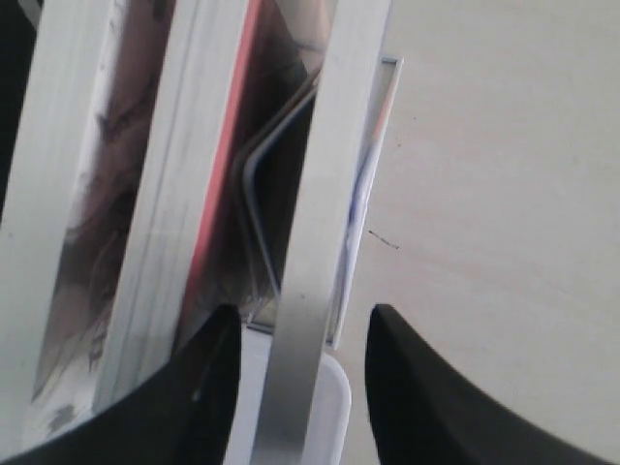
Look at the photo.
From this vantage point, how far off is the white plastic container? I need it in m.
As far as I can tell, the white plastic container is 0.307 m from the camera.
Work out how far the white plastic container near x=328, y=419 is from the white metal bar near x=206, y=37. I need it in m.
The white plastic container near x=328, y=419 and the white metal bar near x=206, y=37 are 0.266 m apart.
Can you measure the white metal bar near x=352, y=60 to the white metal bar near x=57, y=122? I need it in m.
The 3D distance between the white metal bar near x=352, y=60 and the white metal bar near x=57, y=122 comes to 0.071 m.
